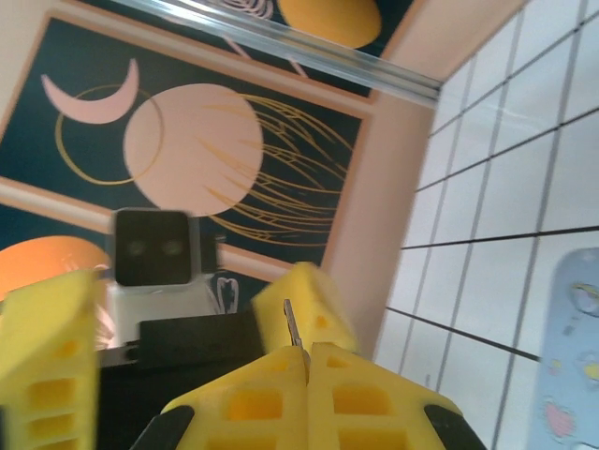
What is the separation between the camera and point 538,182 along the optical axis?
1.087ft

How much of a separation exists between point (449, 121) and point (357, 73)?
0.223 m

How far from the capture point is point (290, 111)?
2.309ft

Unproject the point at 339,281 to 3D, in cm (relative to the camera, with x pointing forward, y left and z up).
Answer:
(68.1, -7.4, -9.7)

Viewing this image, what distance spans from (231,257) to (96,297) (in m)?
0.579

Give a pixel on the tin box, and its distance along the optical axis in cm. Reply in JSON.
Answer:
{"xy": [571, 375], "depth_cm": 16.2}

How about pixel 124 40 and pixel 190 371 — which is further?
pixel 124 40

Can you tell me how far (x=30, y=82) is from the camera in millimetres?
652

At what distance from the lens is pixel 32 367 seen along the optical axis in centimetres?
8.8

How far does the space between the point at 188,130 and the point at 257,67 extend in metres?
0.180

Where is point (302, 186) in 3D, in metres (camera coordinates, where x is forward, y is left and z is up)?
(0.694, -0.007, 0.080)

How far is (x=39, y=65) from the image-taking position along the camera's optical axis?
2.153 feet

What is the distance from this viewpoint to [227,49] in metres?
0.698

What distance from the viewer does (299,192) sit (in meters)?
0.692

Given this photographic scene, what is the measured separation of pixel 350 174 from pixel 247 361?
0.570 metres

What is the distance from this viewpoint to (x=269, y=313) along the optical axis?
0.501 feet

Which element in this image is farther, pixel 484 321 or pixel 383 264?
pixel 383 264

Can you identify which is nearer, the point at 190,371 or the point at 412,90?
the point at 190,371

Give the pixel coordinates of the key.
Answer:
(294, 323)
